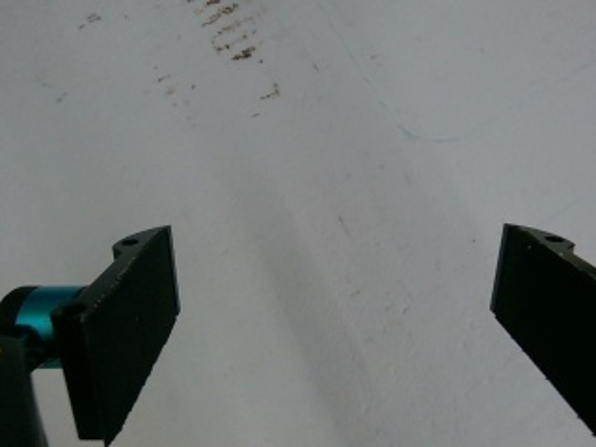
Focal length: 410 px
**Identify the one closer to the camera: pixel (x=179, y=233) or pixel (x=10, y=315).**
pixel (x=10, y=315)

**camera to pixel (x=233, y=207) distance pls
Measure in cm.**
~24.2 cm

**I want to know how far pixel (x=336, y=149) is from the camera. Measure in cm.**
~25.3 cm

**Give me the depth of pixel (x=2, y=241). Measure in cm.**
~23.2 cm

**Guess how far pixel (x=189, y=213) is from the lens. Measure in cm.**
~24.0 cm

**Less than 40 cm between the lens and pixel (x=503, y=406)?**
yep

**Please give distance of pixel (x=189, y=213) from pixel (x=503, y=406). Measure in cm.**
~21.2 cm

